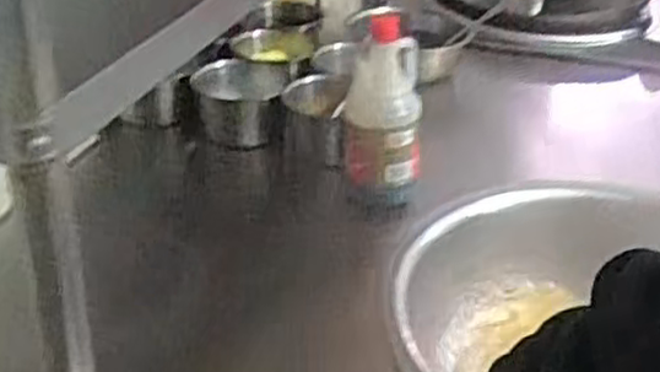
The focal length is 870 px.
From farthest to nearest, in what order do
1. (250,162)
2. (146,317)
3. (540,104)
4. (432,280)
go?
(540,104)
(250,162)
(146,317)
(432,280)

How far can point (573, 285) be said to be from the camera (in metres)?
0.82

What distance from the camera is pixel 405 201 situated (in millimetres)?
1027

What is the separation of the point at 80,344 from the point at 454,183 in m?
0.77

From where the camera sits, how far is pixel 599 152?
4.725 ft

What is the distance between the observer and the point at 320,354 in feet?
3.58

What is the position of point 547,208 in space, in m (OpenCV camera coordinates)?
(0.202, 0.021, 0.799)

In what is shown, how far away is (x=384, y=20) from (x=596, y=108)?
385 millimetres

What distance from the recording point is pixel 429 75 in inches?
48.54

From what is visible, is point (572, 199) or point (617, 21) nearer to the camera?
point (572, 199)

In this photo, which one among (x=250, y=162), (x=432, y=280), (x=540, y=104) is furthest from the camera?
(x=540, y=104)

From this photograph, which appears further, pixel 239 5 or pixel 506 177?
pixel 506 177

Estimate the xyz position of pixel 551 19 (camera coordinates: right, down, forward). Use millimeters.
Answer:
(371, -279, 1424)

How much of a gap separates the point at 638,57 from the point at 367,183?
0.64m

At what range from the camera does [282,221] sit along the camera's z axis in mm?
1016

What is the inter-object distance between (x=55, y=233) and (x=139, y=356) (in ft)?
1.54

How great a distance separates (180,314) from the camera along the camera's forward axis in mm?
1032

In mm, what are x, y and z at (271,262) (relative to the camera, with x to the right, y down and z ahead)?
(-66, 87, 1023)

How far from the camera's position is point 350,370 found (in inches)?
43.27

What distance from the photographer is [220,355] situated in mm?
1067

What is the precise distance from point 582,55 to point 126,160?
72.2 cm

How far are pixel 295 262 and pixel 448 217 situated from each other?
1.005ft

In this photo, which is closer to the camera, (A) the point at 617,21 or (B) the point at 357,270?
(B) the point at 357,270
